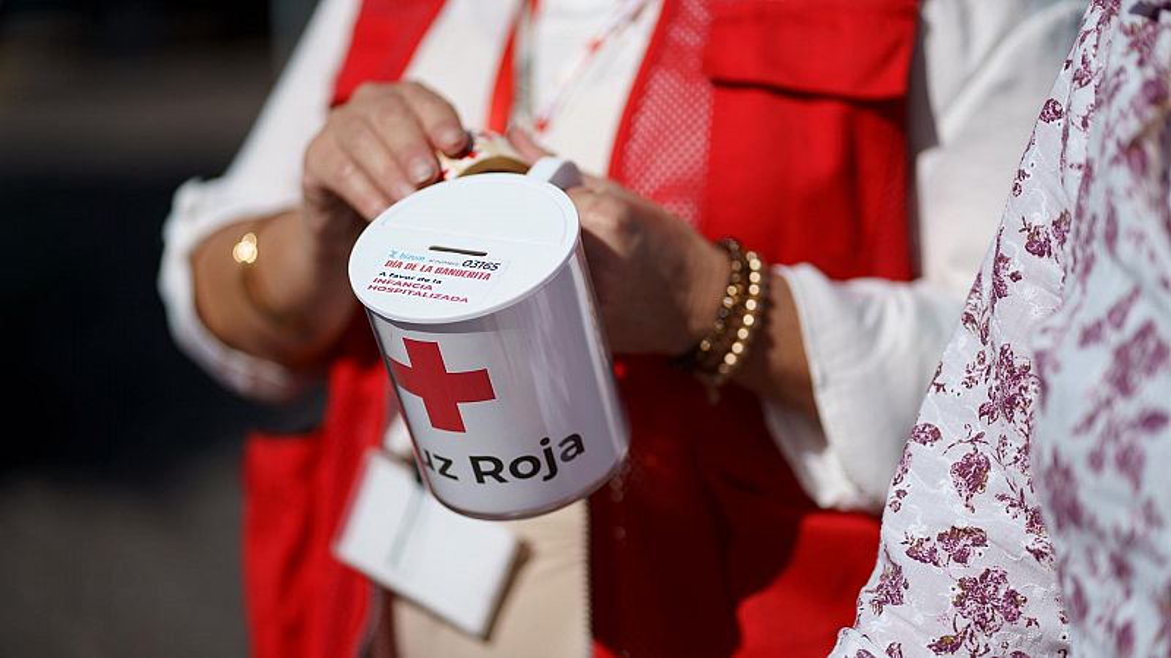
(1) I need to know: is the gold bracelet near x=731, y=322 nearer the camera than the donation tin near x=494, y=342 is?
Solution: no
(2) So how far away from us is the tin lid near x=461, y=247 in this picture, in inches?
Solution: 28.8 inches
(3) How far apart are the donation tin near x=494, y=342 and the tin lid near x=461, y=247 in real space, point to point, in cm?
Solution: 4.1 centimetres
